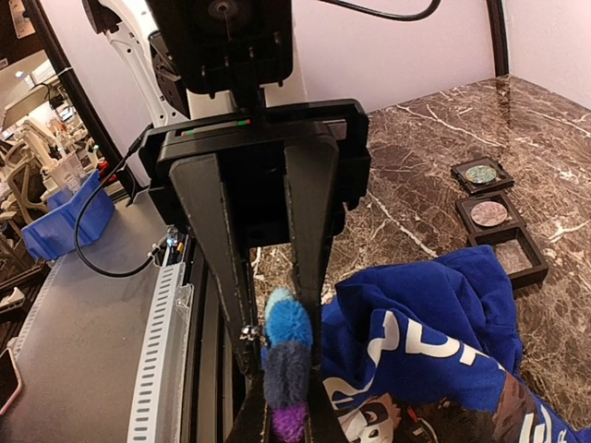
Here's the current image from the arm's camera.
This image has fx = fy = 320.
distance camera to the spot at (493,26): 56 centimetres
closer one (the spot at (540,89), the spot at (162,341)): The spot at (162,341)
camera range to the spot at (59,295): 51 centimetres
